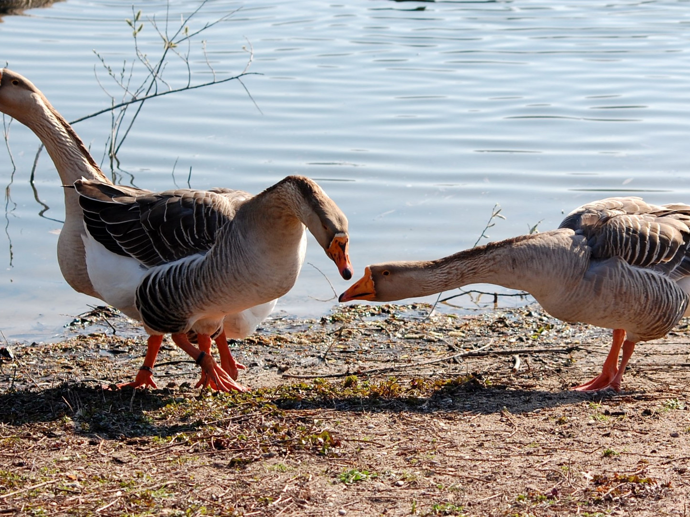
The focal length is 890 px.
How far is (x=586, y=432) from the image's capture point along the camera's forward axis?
4.38m

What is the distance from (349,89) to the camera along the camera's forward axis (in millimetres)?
13166

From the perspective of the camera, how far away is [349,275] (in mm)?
4274

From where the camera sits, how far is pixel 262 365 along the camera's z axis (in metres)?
6.16

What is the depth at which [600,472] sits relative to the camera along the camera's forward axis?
3810mm

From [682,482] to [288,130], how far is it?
831 cm

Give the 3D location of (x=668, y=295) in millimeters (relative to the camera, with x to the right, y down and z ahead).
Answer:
(1929, 222, 5266)

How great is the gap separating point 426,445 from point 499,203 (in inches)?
213

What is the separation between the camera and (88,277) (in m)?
5.73

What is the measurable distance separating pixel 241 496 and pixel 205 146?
7504 mm

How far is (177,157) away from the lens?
1023cm

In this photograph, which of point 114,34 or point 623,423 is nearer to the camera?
point 623,423

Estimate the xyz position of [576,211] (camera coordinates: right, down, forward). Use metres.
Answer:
(1.51, -0.31, 5.78)

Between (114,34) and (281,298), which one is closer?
(281,298)

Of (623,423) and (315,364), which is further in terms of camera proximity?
(315,364)

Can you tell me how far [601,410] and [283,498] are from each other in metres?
2.02

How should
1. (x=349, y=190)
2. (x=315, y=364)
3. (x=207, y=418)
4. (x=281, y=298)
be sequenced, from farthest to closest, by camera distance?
(x=349, y=190) → (x=281, y=298) → (x=315, y=364) → (x=207, y=418)

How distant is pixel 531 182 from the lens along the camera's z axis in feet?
32.2

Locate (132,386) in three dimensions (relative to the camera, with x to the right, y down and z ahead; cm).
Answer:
(-126, 75, 529)

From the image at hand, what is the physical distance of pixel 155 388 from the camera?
212 inches

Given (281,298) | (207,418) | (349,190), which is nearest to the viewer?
(207,418)

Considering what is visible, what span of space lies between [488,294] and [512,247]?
2.61 m

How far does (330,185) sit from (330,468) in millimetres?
5957
